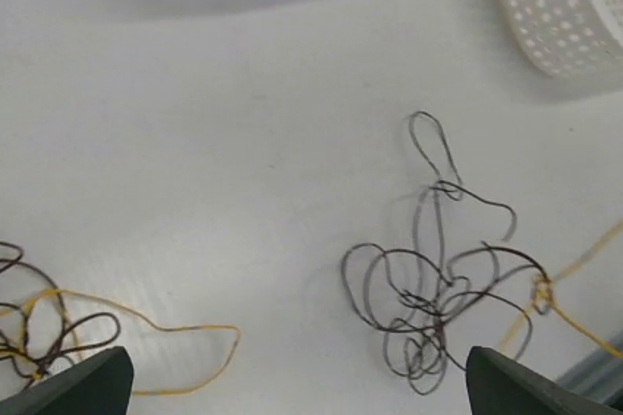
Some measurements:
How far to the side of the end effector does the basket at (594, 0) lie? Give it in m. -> Right: 0.198 metres
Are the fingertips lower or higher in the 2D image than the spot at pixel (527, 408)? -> Higher
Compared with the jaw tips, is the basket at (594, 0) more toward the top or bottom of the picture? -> Top
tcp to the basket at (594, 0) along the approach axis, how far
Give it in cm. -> 31.5 centimetres
